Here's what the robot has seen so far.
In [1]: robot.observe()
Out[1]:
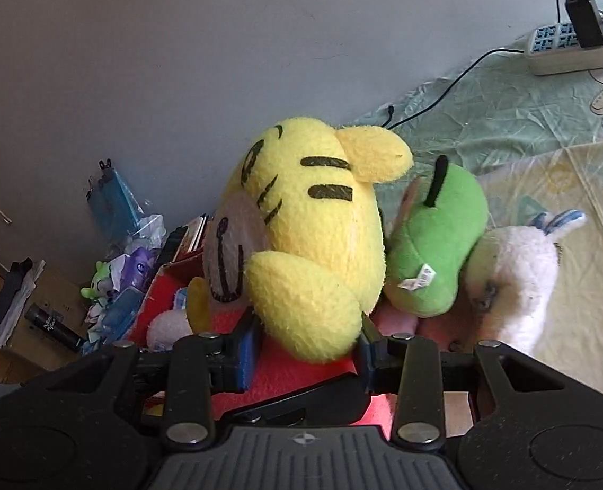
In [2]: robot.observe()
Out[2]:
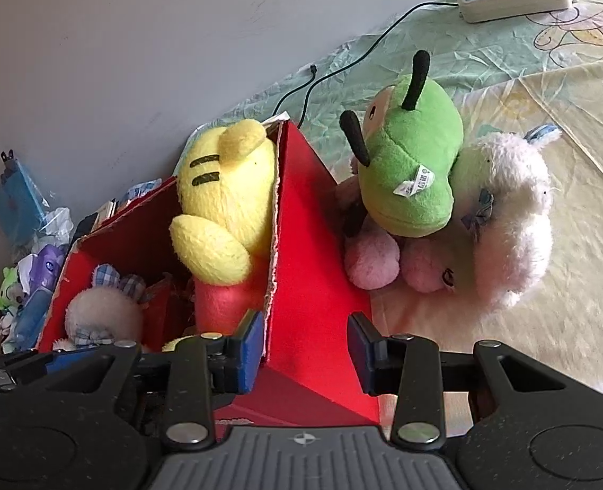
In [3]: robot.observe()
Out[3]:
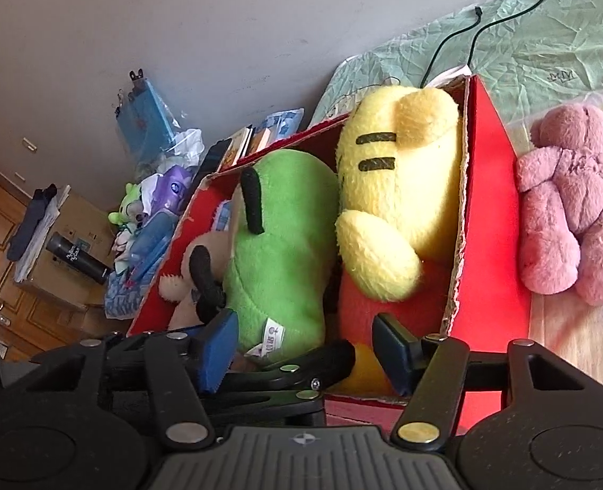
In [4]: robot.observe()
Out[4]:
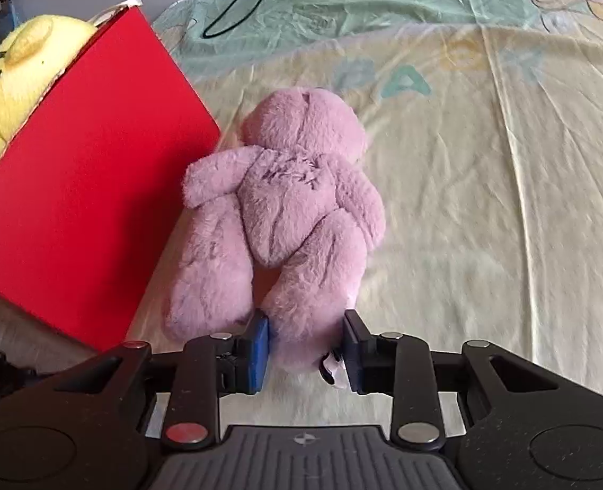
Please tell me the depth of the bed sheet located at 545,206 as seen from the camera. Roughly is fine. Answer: 167 mm
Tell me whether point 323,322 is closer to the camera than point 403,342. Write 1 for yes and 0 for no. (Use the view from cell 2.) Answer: 0
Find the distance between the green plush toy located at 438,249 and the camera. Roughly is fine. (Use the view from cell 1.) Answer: 258 mm
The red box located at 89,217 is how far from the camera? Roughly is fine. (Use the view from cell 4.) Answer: 200 mm
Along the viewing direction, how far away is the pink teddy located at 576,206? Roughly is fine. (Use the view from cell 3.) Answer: 202 mm
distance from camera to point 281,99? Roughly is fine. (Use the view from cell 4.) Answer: 171 mm
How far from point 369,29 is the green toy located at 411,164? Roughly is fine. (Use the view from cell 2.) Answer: 501 mm
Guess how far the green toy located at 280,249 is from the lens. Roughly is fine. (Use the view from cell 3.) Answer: 209 mm
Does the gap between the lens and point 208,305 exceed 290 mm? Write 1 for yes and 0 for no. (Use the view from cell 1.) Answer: 0
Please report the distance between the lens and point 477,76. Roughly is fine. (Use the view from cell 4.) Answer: 229 mm
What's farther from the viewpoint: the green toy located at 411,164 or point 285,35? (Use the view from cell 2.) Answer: Point 285,35
